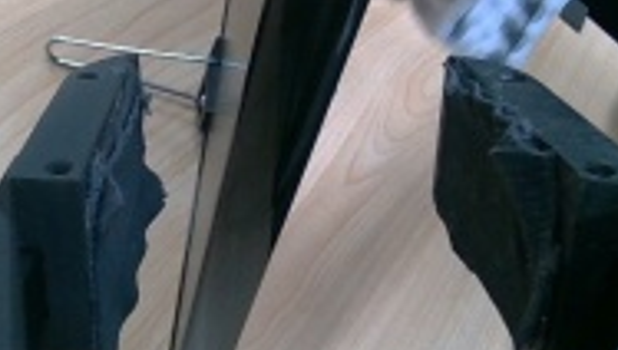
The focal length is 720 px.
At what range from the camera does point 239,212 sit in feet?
0.381

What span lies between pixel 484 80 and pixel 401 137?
0.955ft

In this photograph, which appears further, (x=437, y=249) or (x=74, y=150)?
(x=437, y=249)

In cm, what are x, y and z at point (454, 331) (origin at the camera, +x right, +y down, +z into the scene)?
(6.2, 6.8, 33.3)

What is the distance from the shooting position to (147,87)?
1.015 feet

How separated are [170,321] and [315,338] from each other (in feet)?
0.201

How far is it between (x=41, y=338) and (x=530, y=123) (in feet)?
0.201

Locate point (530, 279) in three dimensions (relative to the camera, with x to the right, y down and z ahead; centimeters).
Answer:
(2.4, 1.1, 8.4)

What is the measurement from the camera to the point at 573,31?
0.567 meters

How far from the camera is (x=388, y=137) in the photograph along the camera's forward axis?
1.257 feet

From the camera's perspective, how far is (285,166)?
4.12 inches

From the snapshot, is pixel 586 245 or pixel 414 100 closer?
pixel 586 245

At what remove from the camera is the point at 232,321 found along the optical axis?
15.9cm

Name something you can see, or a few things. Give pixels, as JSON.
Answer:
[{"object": "wire stand", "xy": [130, 54]}]

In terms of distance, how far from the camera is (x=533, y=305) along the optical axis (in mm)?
84

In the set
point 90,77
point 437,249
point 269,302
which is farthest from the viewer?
point 437,249

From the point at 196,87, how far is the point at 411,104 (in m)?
0.137

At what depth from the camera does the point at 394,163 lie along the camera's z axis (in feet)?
1.225
